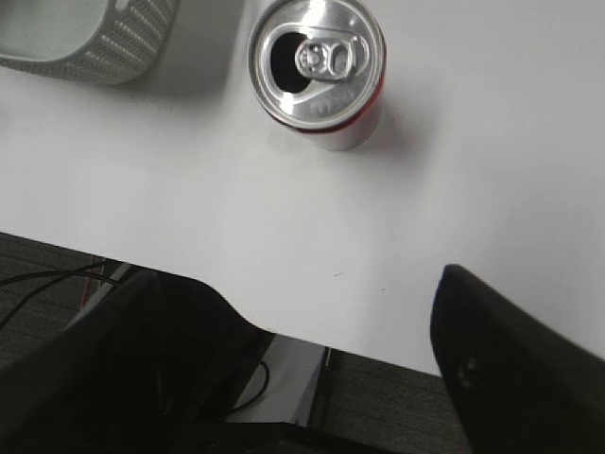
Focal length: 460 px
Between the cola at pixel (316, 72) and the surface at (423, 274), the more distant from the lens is the surface at (423, 274).
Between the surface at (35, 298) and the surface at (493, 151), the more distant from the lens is the surface at (35, 298).
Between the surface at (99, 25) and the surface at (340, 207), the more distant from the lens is the surface at (340, 207).
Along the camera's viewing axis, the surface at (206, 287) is 35.2cm out.
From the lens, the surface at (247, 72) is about 32.9cm away.
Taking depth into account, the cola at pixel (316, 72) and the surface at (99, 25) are 12.9cm apart.
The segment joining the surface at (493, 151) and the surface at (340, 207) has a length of 10.7cm.
